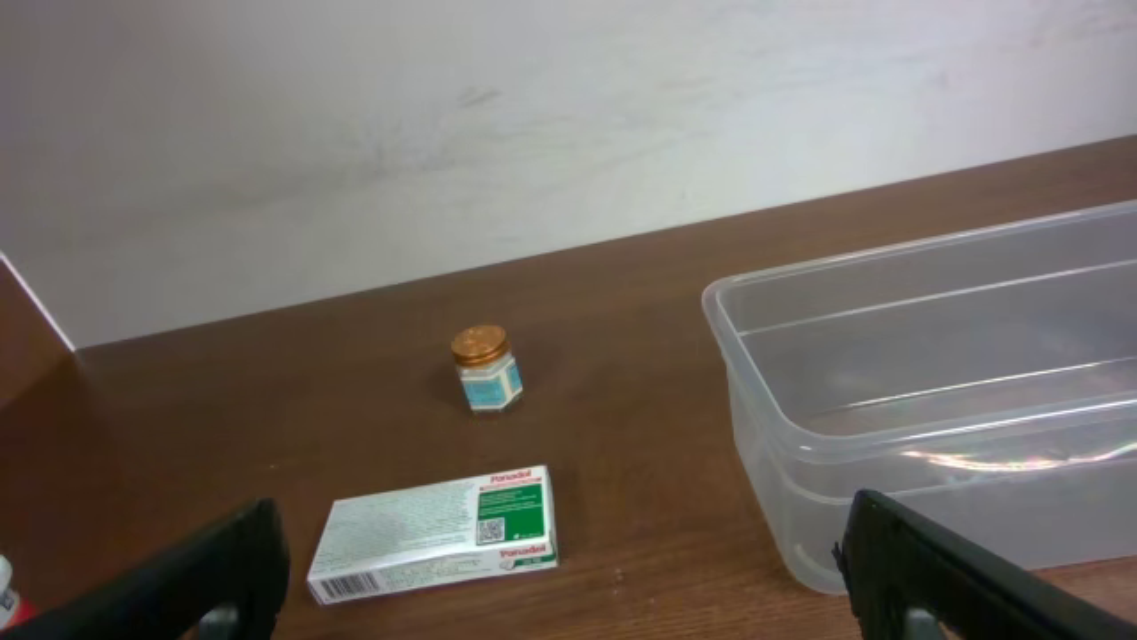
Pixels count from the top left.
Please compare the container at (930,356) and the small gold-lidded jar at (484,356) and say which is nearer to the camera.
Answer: container
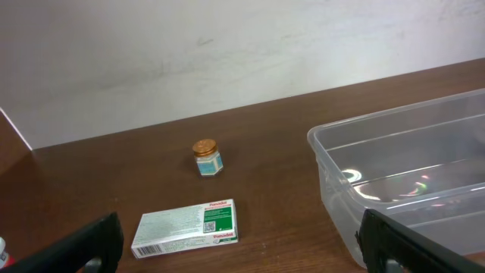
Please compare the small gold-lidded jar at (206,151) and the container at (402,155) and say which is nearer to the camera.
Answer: container
